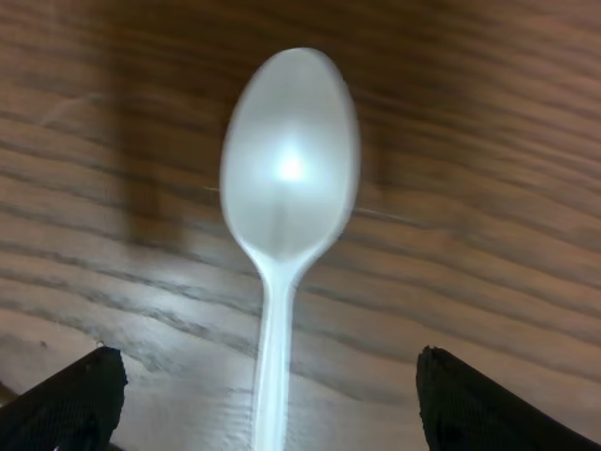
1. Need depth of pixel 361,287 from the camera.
approximately 14.2 centimetres
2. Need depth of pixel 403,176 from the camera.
approximately 13.3 centimetres
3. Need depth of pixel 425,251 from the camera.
approximately 14.1 centimetres
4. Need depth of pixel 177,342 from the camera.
approximately 13.7 centimetres
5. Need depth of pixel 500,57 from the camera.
approximately 12.7 centimetres
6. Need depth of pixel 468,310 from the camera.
approximately 15.1 centimetres
